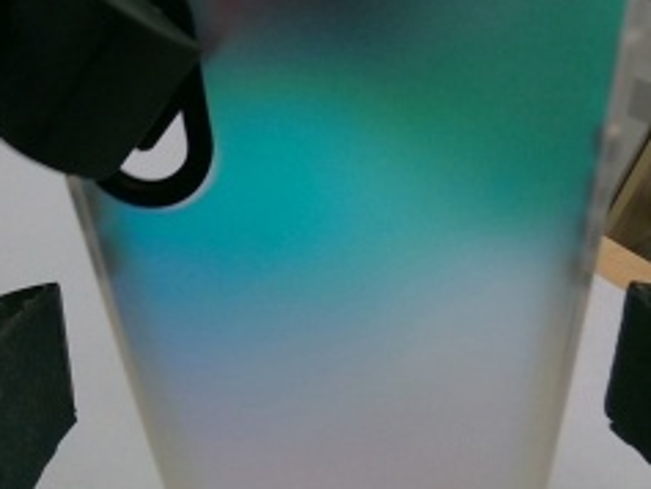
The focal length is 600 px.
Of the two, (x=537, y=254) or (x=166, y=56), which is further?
(x=537, y=254)

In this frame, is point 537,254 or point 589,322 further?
point 589,322

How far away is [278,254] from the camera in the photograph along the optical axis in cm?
7.6

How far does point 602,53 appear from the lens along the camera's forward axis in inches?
2.84

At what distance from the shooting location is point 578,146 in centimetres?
8.0

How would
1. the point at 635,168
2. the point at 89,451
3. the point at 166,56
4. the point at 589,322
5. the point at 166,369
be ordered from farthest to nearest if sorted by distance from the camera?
1. the point at 635,168
2. the point at 589,322
3. the point at 89,451
4. the point at 166,369
5. the point at 166,56

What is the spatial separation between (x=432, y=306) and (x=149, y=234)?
4.5cm

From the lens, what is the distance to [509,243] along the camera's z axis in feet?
0.29

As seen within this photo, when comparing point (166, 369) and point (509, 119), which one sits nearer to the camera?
point (509, 119)

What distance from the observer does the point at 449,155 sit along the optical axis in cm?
6.9

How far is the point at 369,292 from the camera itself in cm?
7.9

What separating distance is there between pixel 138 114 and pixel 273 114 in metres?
0.01

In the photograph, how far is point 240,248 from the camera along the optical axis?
0.248 feet

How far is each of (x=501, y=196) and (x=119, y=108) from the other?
0.05 m

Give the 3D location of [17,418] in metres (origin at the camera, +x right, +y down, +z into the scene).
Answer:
(-0.046, 0.026, 0.086)

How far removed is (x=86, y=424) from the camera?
0.781ft

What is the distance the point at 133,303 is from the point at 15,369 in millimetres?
23

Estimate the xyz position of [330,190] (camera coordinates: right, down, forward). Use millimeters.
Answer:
(1, -6, 72)

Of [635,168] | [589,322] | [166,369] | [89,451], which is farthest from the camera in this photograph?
[635,168]

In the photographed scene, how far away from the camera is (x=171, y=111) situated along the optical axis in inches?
2.68

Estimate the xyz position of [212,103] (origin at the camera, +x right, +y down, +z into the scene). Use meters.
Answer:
(-0.013, -0.016, 0.067)

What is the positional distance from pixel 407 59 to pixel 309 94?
0.01 metres
